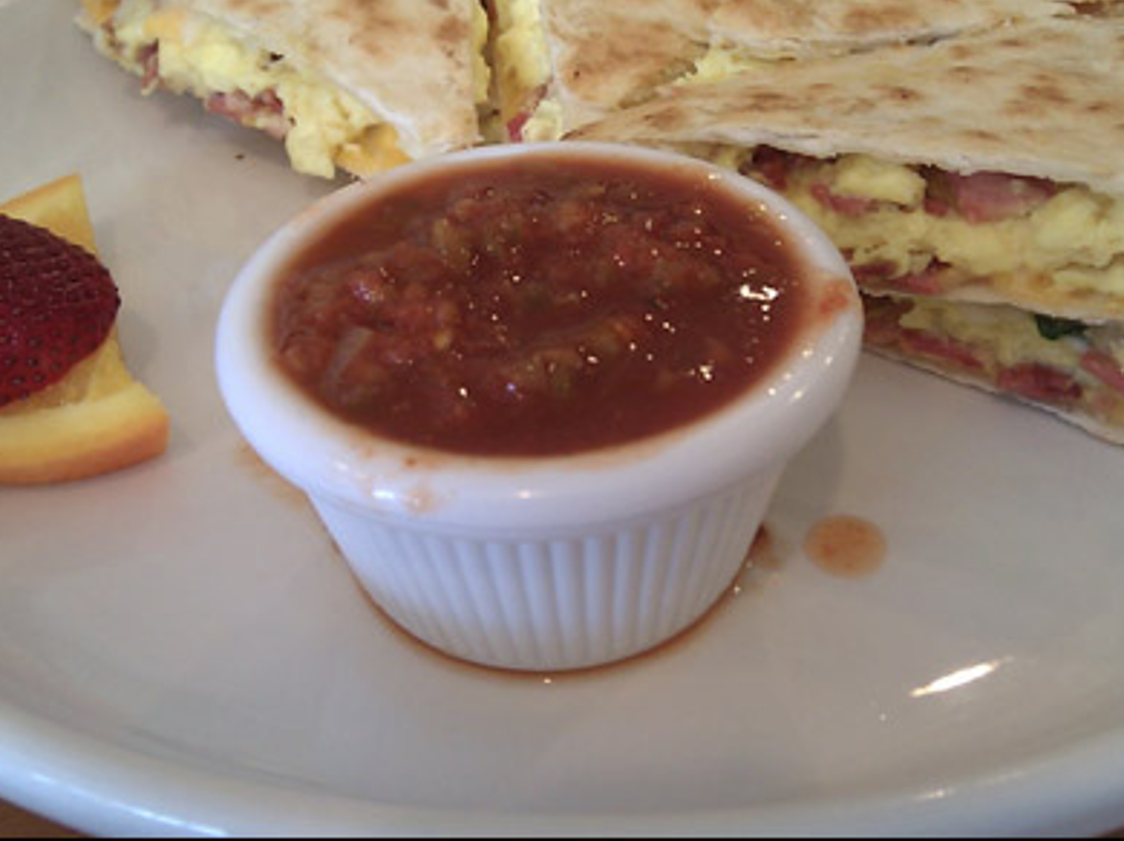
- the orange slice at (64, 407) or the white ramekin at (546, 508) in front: the white ramekin
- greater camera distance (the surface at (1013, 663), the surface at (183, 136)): the surface at (183, 136)
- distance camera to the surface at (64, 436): 236 millimeters
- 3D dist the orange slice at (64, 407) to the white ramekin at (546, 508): 77 millimeters
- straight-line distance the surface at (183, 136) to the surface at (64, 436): 85 millimeters
